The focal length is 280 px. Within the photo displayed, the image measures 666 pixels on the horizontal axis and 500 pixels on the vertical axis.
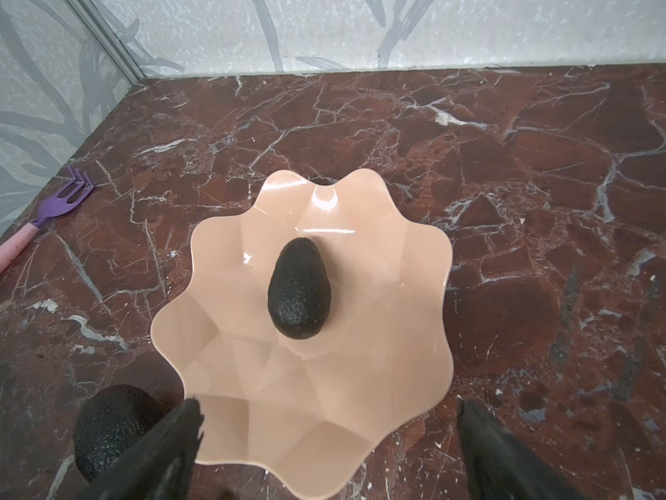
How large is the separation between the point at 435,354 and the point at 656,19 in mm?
481

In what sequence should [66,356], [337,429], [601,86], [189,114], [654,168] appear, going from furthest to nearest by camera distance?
1. [189,114]
2. [601,86]
3. [66,356]
4. [654,168]
5. [337,429]

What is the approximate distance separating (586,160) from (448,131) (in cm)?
14.5

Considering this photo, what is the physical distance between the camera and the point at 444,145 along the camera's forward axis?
355 millimetres

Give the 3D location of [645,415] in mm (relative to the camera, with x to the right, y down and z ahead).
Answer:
(220, 109, 205)

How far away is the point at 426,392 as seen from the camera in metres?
0.18

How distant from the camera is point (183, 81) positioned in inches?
22.93

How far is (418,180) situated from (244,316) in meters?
0.24

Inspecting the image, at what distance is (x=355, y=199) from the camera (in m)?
0.28

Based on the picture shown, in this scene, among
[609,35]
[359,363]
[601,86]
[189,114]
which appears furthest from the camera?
[189,114]

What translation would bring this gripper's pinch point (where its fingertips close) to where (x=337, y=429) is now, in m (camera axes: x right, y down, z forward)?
(0.007, 0.071, 0.110)

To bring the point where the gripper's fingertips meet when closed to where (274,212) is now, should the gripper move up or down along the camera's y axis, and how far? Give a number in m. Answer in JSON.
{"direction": "up", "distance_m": 0.089}

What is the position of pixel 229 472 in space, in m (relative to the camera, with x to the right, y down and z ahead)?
(-0.089, 0.178, 0.236)

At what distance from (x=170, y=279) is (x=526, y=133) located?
18.18 inches

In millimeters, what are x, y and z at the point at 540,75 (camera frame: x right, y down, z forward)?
(270, -214, 377)

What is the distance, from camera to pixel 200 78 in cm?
57.3

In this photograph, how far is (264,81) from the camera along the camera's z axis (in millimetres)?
516

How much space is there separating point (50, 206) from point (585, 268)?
732mm

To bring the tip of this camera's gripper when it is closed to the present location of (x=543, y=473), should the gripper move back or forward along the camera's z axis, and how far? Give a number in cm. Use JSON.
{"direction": "back", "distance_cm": 3.1}

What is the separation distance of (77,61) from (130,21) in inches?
5.36

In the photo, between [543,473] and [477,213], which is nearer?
[543,473]

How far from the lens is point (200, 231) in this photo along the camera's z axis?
278 millimetres

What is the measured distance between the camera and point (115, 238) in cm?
40.2

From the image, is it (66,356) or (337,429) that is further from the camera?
(66,356)

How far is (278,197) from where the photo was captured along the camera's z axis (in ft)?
0.98

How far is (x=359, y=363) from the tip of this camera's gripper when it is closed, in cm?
15.5
